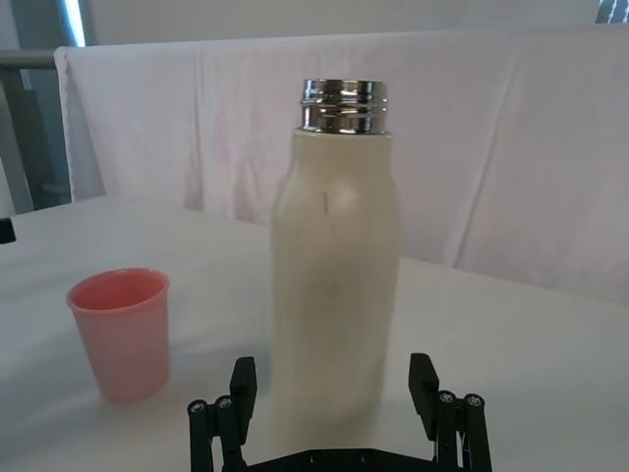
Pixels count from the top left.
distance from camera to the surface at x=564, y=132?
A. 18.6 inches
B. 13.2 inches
A. 18.6 inches
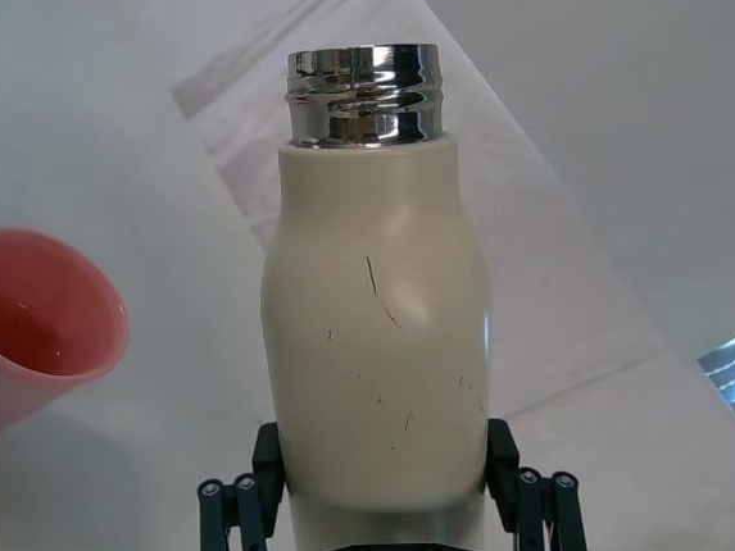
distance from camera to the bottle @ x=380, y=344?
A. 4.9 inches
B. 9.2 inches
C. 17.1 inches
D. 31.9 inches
A. 4.9 inches
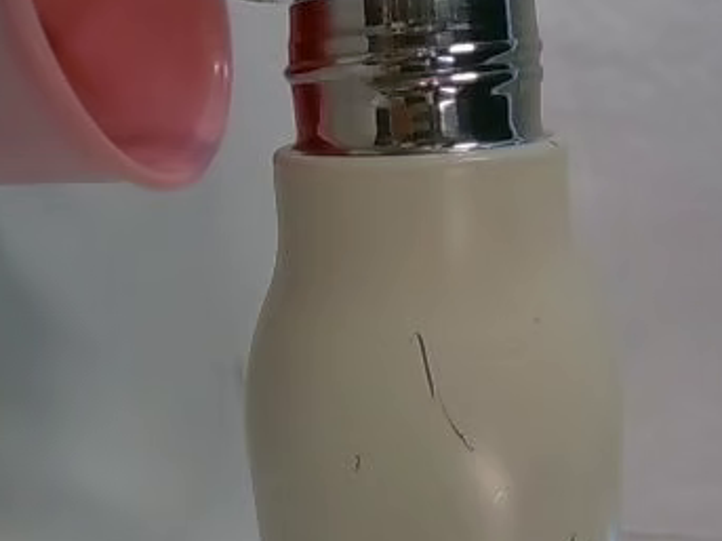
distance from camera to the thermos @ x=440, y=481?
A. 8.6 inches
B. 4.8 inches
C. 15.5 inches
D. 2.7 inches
B. 4.8 inches
